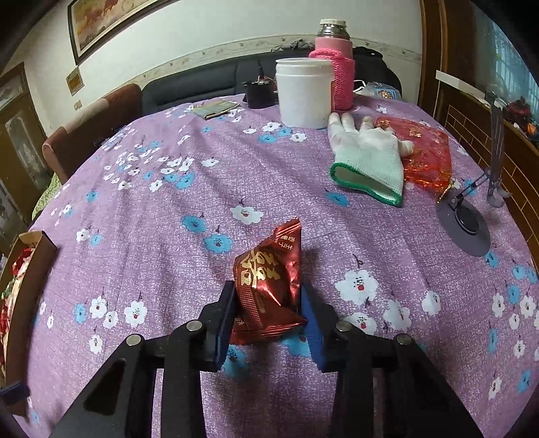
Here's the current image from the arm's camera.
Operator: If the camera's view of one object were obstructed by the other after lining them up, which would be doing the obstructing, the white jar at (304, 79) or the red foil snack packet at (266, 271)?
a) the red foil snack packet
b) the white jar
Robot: a) the red foil snack packet
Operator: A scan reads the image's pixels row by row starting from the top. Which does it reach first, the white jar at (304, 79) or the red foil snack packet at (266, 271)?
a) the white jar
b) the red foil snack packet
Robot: a) the white jar
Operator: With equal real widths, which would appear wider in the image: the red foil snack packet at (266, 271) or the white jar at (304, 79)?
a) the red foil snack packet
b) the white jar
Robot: a) the red foil snack packet
